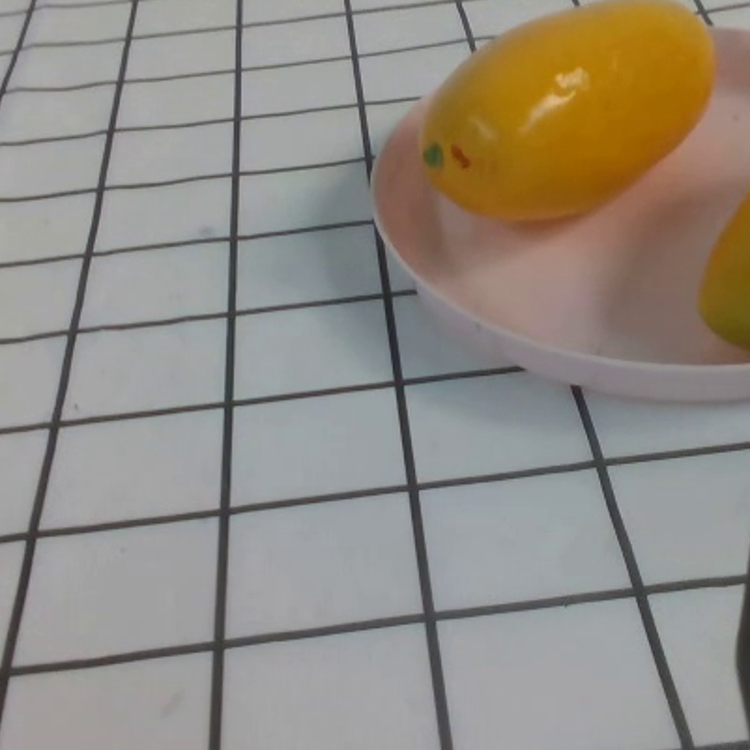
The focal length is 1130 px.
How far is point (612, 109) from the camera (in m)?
0.32
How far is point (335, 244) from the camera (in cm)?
37.2
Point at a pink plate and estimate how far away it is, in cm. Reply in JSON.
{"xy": [584, 300], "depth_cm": 33.5}
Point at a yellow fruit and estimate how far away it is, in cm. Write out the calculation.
Position in the image: (571, 103)
Edge pixels: (529, 24), (614, 194)
Size in the image = √((614 - 529)² + (194 - 24)²) = 190 px
True size ≈ 5.6 cm
Depth = focal length · true size / size in the image = 1130 · 5.6 / 190 = 33.3 cm
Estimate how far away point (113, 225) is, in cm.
39.3
